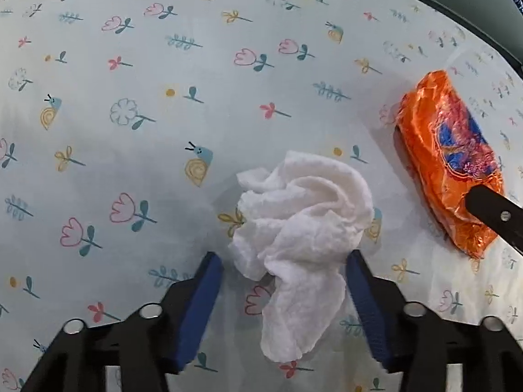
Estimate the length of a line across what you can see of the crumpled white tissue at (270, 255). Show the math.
True size ≈ 4.9 cm
Opposite edges: (229, 250), (344, 264)
Size in the image = √((344 − 229)² + (264 − 250)²) = 116 px
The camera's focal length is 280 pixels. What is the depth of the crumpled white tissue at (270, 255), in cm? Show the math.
Depth = focal length × true size ÷ size in the image = 280 × 4.9 ÷ 116 = 11.8 cm
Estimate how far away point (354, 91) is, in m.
0.170
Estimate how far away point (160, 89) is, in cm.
13.7
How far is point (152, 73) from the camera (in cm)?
13.8
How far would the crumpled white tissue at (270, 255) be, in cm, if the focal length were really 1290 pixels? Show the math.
Depth = focal length × true size ÷ size in the image = 1290 × 4.9 ÷ 116 = 54.5 cm
